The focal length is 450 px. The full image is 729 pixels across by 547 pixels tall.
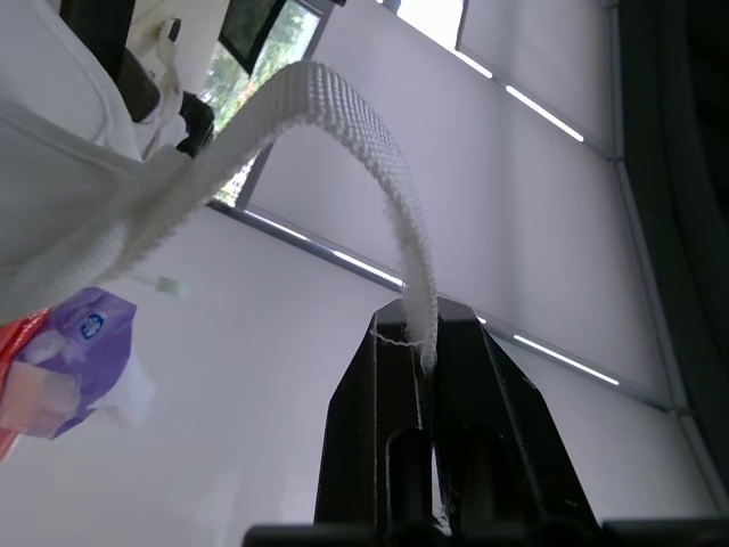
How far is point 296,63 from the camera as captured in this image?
0.069 metres

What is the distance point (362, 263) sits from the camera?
43.84 inches

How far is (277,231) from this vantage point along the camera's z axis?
3.323ft

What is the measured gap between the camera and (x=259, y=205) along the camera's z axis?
105.0cm

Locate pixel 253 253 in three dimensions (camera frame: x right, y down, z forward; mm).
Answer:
(-238, -46, 954)

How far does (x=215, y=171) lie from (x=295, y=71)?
0.021 meters

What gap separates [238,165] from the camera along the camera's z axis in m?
0.069

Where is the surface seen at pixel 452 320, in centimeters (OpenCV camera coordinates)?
(1.5, 0.8, 7.6)

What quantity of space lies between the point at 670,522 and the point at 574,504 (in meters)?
0.012

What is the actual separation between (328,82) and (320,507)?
62 millimetres

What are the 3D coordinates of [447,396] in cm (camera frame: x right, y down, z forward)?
(1.2, 1.8, 6.5)

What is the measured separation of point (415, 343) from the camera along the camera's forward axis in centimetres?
7.3

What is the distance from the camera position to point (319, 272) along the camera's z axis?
101.2cm

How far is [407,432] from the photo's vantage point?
62 millimetres

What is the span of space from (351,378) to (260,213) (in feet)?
3.309

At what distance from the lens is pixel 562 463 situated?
63mm
